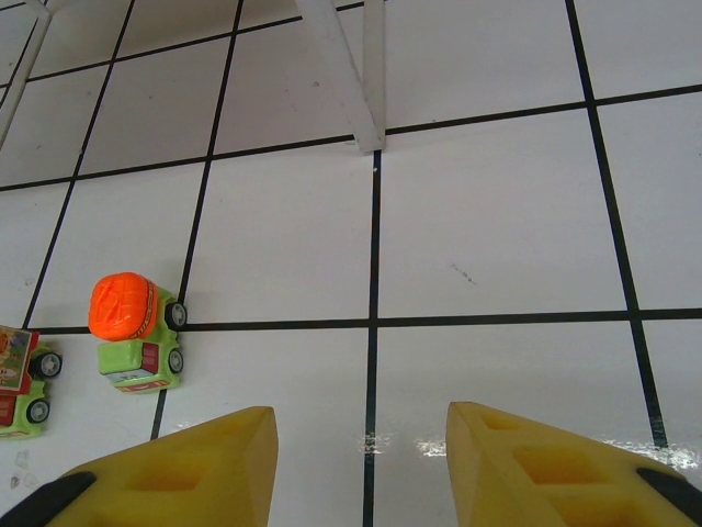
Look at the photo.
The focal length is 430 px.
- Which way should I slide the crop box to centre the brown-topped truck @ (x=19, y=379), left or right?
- Left
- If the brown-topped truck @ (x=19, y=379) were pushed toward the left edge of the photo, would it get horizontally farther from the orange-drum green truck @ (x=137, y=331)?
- Yes
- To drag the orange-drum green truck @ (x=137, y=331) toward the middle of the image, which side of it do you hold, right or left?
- Right
